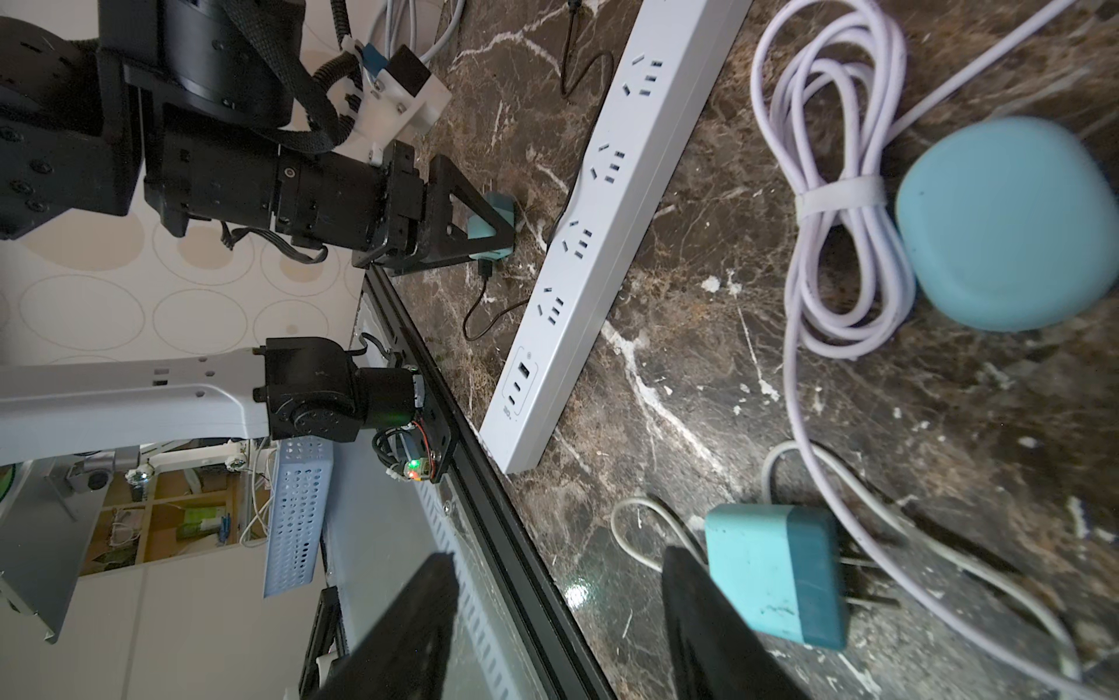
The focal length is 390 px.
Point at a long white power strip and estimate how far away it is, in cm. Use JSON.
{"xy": [682, 35], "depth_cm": 18.8}
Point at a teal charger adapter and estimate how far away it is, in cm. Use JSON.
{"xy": [771, 545], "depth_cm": 14.8}
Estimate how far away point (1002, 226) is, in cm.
10.9
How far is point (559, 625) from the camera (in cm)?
27.4
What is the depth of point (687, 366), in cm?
21.0
